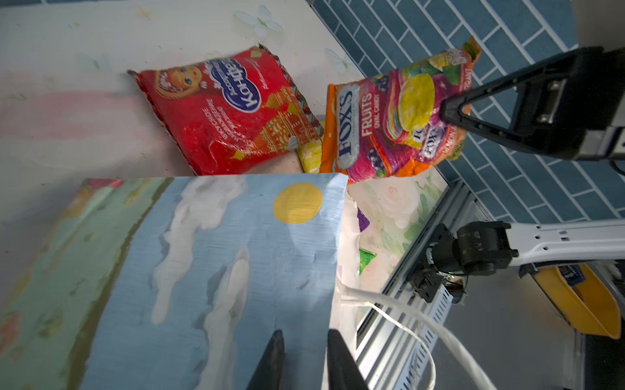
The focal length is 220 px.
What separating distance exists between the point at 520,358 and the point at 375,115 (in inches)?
27.17

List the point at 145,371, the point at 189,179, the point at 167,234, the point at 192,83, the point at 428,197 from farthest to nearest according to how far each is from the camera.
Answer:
the point at 428,197, the point at 192,83, the point at 189,179, the point at 167,234, the point at 145,371

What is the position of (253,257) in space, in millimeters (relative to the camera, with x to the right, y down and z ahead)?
(-30, 27, 130)

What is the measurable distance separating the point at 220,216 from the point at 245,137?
0.670 feet

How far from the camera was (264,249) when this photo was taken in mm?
130

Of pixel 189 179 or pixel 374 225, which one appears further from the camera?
pixel 374 225

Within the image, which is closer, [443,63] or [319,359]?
[319,359]

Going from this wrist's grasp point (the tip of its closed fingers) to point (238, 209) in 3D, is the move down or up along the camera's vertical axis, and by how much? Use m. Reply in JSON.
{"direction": "up", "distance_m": 0.050}

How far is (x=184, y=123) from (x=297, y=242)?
10.45 inches

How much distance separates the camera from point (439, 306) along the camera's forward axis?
478 mm

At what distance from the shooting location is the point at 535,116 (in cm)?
17.6

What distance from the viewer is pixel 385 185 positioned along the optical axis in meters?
0.529

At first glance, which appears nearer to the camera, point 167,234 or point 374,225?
point 167,234

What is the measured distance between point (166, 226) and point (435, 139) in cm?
24.4

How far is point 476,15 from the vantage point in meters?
0.482

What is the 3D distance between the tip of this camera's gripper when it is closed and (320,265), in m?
0.032

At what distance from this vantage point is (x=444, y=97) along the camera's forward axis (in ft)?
0.658

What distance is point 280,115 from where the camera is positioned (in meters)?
0.358

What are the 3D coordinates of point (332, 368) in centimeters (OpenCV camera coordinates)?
(0.9, 5.0, 7.3)

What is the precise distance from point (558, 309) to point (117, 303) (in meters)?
1.094

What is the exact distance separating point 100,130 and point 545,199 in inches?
36.49

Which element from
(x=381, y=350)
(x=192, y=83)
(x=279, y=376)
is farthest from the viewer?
(x=381, y=350)

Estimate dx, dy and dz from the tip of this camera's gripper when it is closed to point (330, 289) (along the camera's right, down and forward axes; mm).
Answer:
(13, -13, 14)

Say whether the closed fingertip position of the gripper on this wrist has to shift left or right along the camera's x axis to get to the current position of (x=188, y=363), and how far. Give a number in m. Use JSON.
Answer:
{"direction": "left", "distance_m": 0.060}

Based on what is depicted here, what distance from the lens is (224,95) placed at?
32.7 centimetres

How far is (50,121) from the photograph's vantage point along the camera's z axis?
0.970 ft

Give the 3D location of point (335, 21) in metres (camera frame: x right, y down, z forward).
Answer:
(0.094, -0.547, 0.681)
